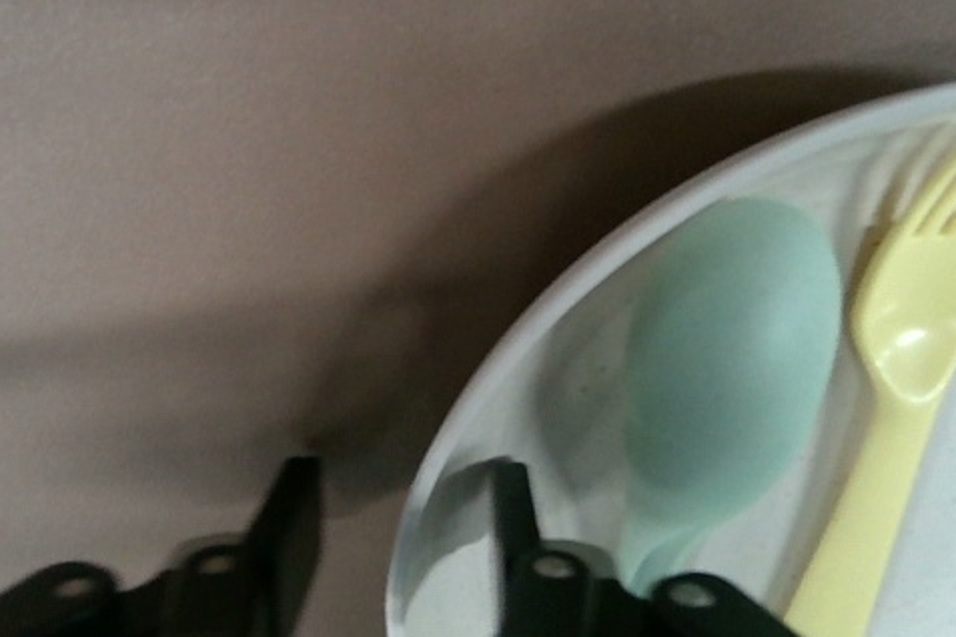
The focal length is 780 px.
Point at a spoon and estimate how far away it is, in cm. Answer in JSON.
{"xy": [734, 331], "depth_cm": 12.1}
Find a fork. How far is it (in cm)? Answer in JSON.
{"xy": [924, 281], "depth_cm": 14.3}
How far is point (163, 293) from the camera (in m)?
0.14
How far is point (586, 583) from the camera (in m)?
0.11
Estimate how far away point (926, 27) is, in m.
0.13
